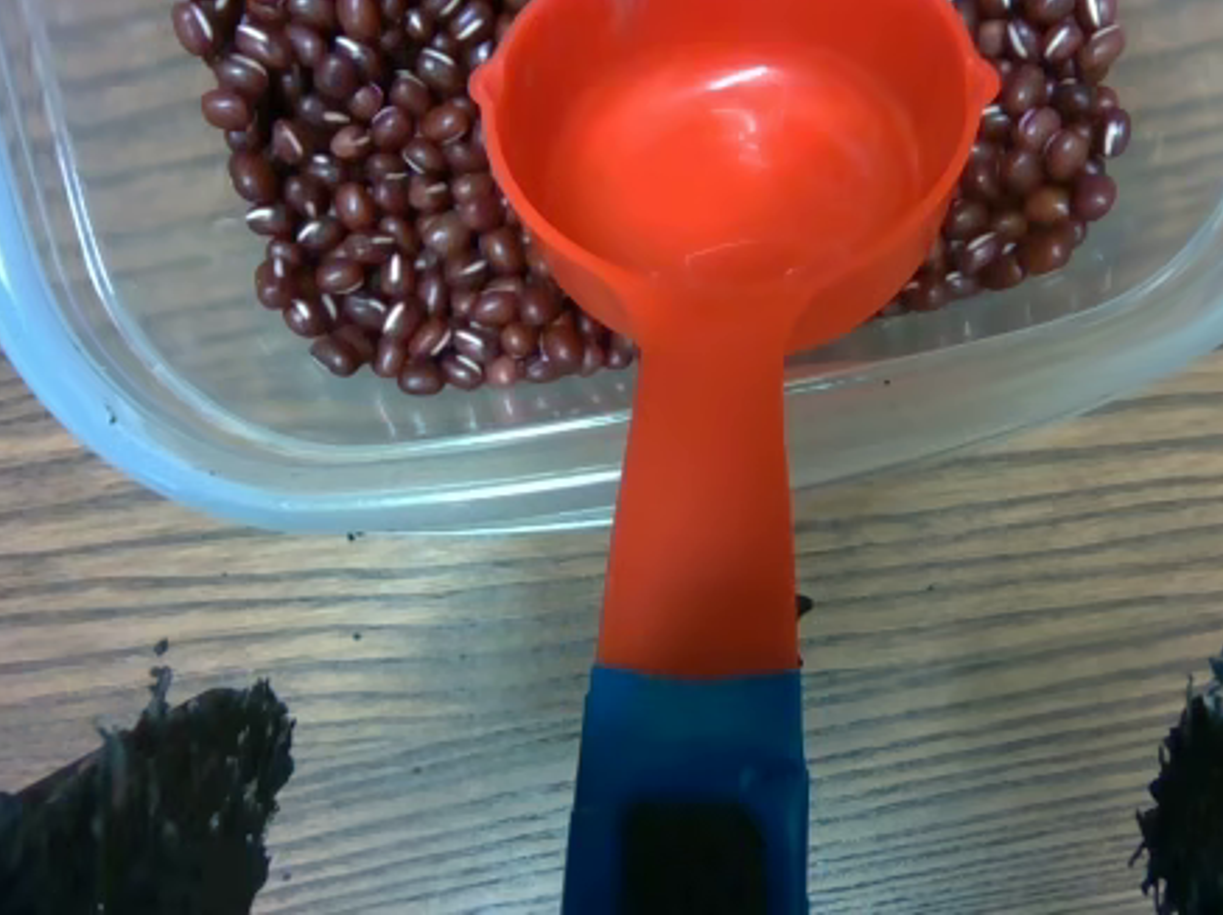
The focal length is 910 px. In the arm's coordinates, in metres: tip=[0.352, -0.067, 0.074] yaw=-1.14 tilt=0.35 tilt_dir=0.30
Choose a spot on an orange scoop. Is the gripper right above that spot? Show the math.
Orange scoop: pixel (734, 85)
Where the gripper would land: (729, 740)
Offset right in the picture ≈ 0.001 m
Offset up in the picture ≈ 0.077 m
Picture right, in the arm's axes = (cos(yaw), sin(yaw)) = (cos(-1.14), sin(-1.14)) = (0.418, -0.909)
Picture up, in the arm's axes = (-sin(yaw), cos(yaw)) = (0.909, 0.418)
Move = offset right · picture right + offset up · picture up = 0.001 · (0.418, -0.909) + 0.077 · (0.909, 0.418) = (0.070, 0.031) m
Goal = tip + move = (0.352, -0.067) + (0.070, 0.031) = (0.422, -0.036) m
Distance to move = √(0.070² + 0.031²) = 0.077 m
Lined up (within 0.02 m)? 0.077 ≥ 0.02, so no
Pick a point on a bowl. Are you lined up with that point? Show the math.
Bowl: pixel (76, 300)
Where the gripper would land: (729, 740)
Offset right in the picture ≈ -0.073 m
Offset up in the picture ≈ 0.045 m
Picture right, in the arm's axes = (cos(yaw), sin(yaw)) = (cos(-1.14), sin(-1.14)) = (0.418, -0.909)
Picture up, in the arm's axes = (-sin(yaw), cos(yaw)) = (0.909, 0.418)
Move = offset right · picture right + offset up · picture up = -0.073 · (0.418, -0.909) + 0.045 · (0.909, 0.418) = (0.010, 0.085) m
Goal = tip + move = (0.352, -0.067) + (0.010, 0.085) = (0.362, 0.018) m
Distance to move = √(0.010² + 0.085²) = 0.086 m
Lined up (within 0.02 m)? 0.086 ≥ 0.02, so no
